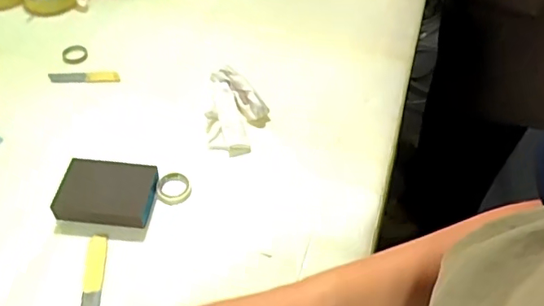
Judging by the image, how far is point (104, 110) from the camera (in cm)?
67.0

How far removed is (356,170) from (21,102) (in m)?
0.433

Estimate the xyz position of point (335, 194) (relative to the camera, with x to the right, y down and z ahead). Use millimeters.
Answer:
(73, 48, 599)

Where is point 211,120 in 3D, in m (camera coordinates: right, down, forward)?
(-0.077, -0.041, 0.658)

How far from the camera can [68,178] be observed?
1.853ft

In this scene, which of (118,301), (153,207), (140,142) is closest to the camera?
(118,301)

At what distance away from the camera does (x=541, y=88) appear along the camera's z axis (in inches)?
40.74

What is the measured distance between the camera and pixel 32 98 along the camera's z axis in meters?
0.668

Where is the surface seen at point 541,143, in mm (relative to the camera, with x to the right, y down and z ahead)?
(551, -19, 1054)

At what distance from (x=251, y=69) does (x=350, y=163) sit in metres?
0.197

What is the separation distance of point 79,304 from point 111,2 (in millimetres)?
511

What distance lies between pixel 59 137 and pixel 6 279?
0.189 metres

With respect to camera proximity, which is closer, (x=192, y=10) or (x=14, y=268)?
(x=14, y=268)

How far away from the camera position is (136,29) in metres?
0.787

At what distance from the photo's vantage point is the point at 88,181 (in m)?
0.569

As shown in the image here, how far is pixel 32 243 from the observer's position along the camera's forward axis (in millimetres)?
549

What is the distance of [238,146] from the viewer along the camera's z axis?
0.634 m

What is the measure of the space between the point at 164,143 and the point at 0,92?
0.225m

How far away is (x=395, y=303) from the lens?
13.93 inches

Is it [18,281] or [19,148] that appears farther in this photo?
[19,148]

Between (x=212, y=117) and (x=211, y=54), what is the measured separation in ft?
0.442

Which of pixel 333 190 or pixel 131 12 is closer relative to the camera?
pixel 333 190

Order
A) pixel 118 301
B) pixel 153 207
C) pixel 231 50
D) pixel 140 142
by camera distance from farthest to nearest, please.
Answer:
pixel 231 50
pixel 140 142
pixel 153 207
pixel 118 301
